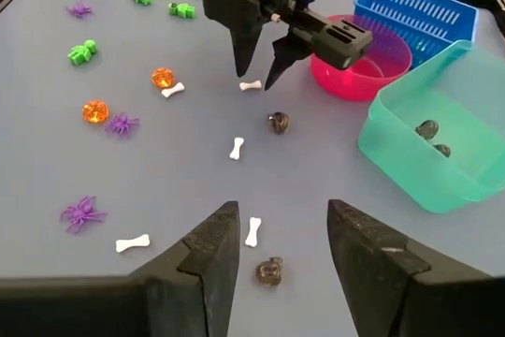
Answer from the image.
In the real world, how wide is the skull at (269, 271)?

Approximately 2.0 cm.

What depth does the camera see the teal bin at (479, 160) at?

Depth: 33.5 cm.

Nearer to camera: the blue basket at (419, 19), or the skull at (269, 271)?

The skull is closer.

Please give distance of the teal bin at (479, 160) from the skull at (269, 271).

Just about 27.6 cm.

